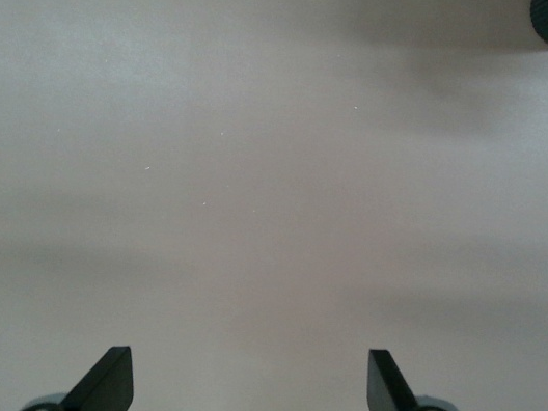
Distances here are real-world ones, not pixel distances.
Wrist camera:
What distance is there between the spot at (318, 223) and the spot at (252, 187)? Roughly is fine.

Just about 10cm.

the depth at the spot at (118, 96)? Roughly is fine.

I'd estimate 53cm.

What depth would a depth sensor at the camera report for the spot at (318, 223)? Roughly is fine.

Looks like 53cm.

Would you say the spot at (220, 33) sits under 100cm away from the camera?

Yep.

